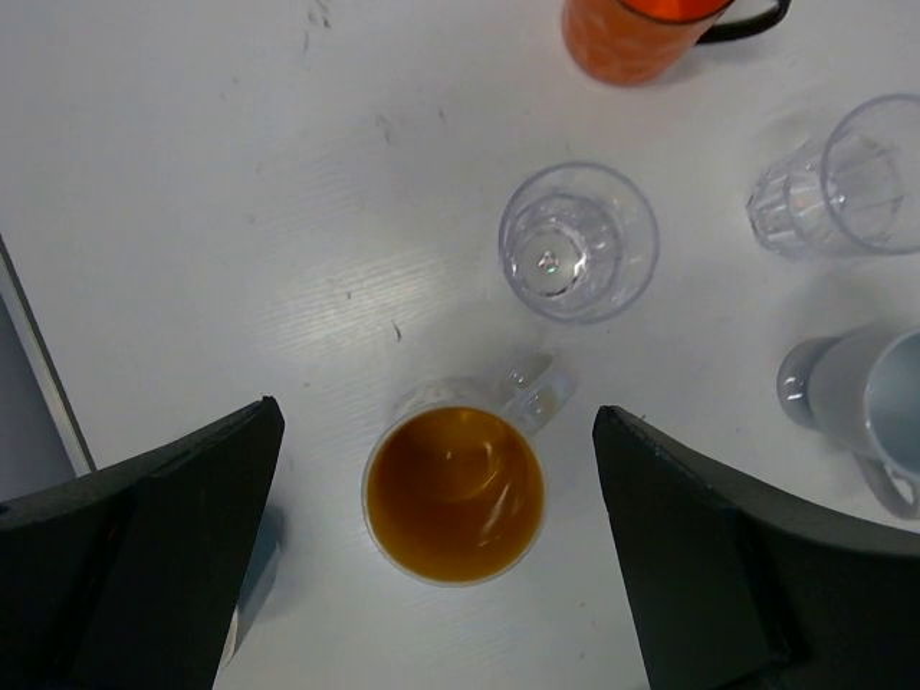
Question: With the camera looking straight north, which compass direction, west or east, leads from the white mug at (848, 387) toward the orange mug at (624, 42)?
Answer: west

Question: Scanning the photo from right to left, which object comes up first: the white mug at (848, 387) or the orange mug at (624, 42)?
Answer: the white mug

